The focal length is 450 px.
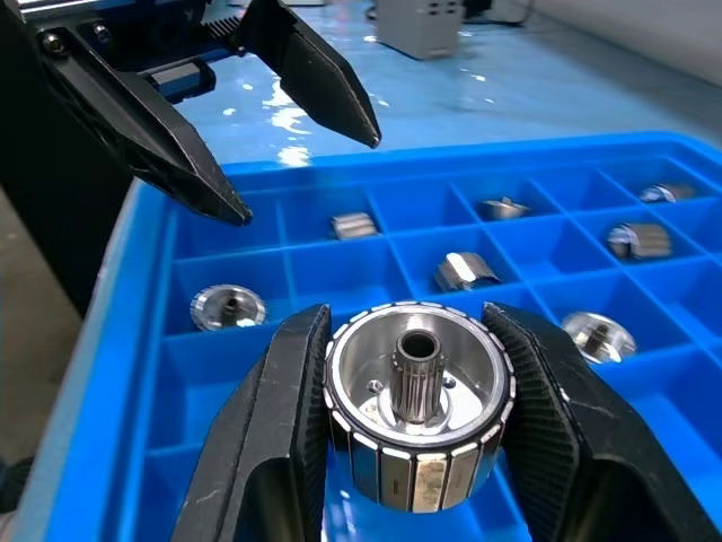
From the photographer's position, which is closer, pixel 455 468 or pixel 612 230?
pixel 455 468

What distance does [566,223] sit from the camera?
25.4cm

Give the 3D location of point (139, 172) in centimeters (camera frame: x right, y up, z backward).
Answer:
(-6.2, 3.0, -12.9)

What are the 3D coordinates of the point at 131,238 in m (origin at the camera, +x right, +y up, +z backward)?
(-0.100, 0.016, -0.201)

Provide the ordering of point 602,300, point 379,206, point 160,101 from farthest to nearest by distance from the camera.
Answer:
point 379,206 → point 602,300 → point 160,101

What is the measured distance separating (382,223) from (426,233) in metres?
0.026

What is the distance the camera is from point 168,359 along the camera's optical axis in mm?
176

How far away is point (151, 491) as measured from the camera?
13.1 cm

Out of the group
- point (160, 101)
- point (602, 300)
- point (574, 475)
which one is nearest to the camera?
point (574, 475)

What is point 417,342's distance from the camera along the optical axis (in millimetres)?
80

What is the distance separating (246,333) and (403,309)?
112 millimetres

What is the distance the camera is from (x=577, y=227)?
0.250 meters

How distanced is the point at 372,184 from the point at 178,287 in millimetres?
123

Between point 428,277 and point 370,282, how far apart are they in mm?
32

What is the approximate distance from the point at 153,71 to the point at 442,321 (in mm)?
138

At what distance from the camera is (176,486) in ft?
0.464

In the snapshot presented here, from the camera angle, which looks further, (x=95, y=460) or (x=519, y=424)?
(x=95, y=460)

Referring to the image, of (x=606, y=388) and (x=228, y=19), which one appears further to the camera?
(x=228, y=19)

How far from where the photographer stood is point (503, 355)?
80mm

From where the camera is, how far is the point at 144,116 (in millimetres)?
122

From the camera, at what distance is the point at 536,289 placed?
21.1 centimetres

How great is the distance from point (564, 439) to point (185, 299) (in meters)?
0.183

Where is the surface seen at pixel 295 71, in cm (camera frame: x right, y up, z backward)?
(-2.3, 8.0, -17.6)
